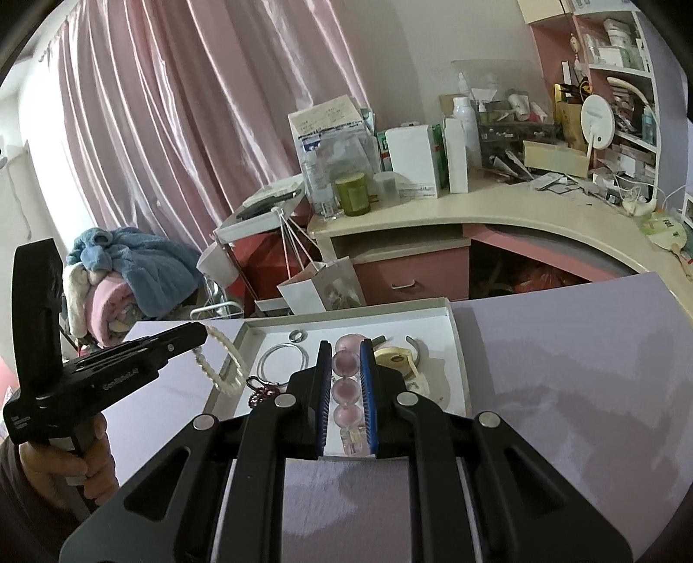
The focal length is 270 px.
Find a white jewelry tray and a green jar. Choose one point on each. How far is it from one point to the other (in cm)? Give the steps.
White jewelry tray: at (427, 321), depth ≈ 32.4 cm
Green jar: at (352, 192), depth ≈ 62.2 cm
Gap across the image ≈ 28.0 cm
Depth gap = 62.2 - 32.4 = 29.8 cm
Total distance = √(gap across the image² + depth gap²) = √(28.0² + 29.8²) = 40.9 cm
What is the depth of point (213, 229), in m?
1.050
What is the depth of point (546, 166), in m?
0.561
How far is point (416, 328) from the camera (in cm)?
32.2
